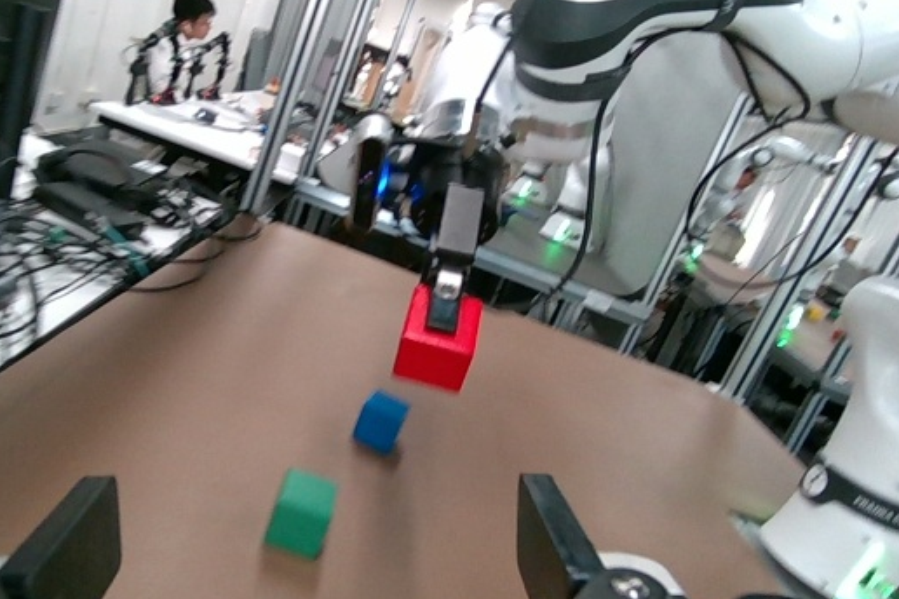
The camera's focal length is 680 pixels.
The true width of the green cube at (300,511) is 5.0 centimetres.
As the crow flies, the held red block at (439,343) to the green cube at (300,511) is 19.3 centimetres.
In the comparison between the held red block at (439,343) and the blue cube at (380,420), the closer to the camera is the held red block.
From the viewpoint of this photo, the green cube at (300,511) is 58.6 centimetres away.
